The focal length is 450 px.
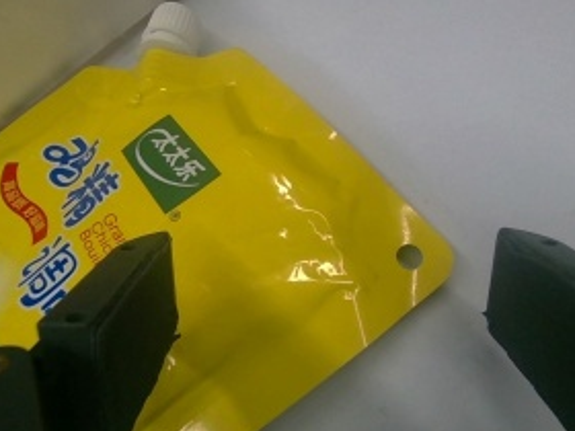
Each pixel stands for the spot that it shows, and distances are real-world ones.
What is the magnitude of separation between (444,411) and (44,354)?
8.5 centimetres

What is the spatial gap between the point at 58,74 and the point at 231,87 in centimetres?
8.1

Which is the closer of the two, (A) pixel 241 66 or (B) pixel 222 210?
(B) pixel 222 210

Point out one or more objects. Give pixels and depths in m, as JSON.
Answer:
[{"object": "pouch", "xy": [255, 265], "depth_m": 0.111}]

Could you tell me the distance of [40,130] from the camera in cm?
16.3

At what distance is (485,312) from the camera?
107 mm

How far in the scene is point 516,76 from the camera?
5.62 inches

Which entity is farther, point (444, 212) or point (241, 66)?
point (241, 66)

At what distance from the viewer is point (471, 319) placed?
0.362 feet

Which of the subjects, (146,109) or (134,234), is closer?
(134,234)

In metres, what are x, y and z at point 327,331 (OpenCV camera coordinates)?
(0.009, 0.027, 0.104)

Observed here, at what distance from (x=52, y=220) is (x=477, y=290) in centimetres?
12.7

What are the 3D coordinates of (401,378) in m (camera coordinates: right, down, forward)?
(0.028, 0.040, 0.107)

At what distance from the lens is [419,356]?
0.109 meters

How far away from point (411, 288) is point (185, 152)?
7.4 cm

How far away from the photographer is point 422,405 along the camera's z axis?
0.104 meters

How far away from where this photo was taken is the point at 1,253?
0.139 metres

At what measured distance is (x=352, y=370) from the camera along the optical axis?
111 mm
